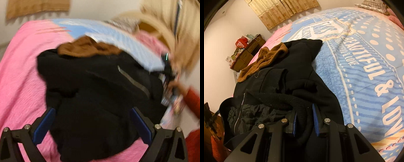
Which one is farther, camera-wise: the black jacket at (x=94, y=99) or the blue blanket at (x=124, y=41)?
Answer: The blue blanket
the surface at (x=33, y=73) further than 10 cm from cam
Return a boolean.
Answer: True
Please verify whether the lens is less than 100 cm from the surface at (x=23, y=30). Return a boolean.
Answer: True
